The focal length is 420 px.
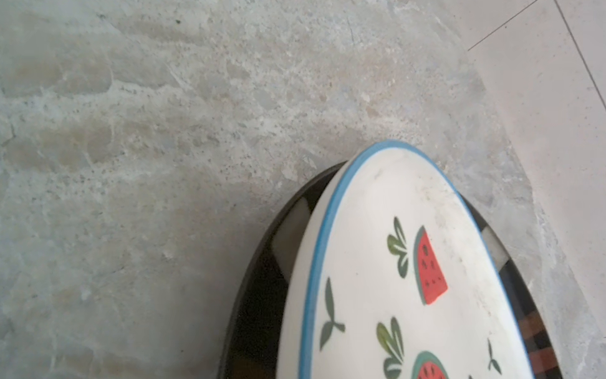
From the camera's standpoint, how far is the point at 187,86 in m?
0.174

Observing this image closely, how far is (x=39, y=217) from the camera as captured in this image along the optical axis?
124 mm

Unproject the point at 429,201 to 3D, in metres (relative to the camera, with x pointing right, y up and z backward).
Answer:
(0.063, -0.007, -0.204)

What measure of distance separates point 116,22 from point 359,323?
137 mm

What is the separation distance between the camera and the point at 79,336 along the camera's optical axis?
0.386 feet

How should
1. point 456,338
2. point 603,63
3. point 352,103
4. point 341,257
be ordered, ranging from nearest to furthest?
point 341,257
point 456,338
point 352,103
point 603,63

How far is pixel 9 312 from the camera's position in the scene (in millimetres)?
111

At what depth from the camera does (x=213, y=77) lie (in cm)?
18.5

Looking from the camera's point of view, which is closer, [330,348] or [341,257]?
[330,348]

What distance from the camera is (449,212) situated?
0.214m

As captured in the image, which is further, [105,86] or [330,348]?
[105,86]

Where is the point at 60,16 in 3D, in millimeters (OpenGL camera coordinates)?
(-83, 55, -153)

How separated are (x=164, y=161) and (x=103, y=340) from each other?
0.061 meters

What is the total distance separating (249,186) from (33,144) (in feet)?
0.240

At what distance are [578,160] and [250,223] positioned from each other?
0.363m

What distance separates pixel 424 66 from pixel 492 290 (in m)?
0.172

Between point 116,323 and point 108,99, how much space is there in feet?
0.237

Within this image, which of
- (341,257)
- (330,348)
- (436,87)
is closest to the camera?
(330,348)

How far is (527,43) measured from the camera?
1.304 ft

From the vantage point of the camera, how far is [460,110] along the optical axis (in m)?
0.337

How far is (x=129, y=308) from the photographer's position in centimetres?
12.8

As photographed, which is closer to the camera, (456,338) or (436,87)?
(456,338)

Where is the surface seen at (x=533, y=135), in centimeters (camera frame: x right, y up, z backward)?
(23.0, 4.8, -41.0)
